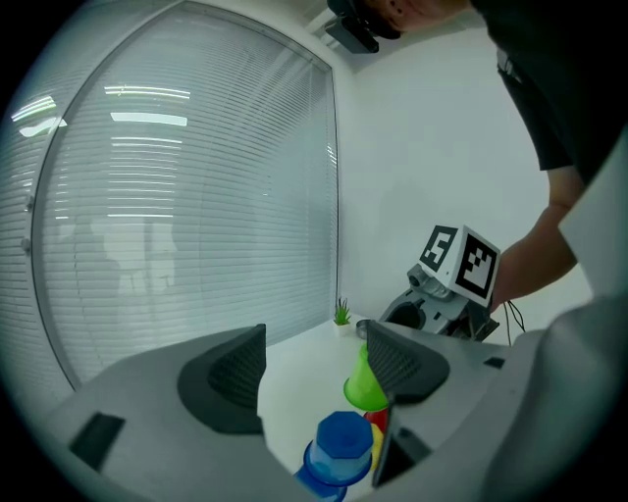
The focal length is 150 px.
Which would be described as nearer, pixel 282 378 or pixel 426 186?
pixel 282 378

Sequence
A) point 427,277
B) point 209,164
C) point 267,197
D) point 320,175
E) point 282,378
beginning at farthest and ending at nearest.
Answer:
point 320,175, point 267,197, point 209,164, point 282,378, point 427,277

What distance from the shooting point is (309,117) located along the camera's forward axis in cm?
54.9

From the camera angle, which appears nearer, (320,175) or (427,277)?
(427,277)

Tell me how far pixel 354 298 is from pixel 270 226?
0.47 m

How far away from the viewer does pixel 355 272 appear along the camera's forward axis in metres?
0.64

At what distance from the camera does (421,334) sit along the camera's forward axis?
61mm

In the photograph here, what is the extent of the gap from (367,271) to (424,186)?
1.346ft

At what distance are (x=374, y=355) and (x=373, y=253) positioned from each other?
0.55 m

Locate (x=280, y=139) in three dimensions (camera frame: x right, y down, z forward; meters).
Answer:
(-0.123, -0.411, 0.465)

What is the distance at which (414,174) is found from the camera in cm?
48.0

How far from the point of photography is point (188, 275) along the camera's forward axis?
0.31 m

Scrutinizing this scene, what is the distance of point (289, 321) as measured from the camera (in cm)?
52.6

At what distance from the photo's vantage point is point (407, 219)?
0.50 metres

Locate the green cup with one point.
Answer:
(365, 385)

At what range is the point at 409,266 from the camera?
0.50 meters

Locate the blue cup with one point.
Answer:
(339, 454)

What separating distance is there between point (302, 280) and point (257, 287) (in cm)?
18.2

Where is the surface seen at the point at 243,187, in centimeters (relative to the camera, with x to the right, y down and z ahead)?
(-20.8, -18.9, 40.0)
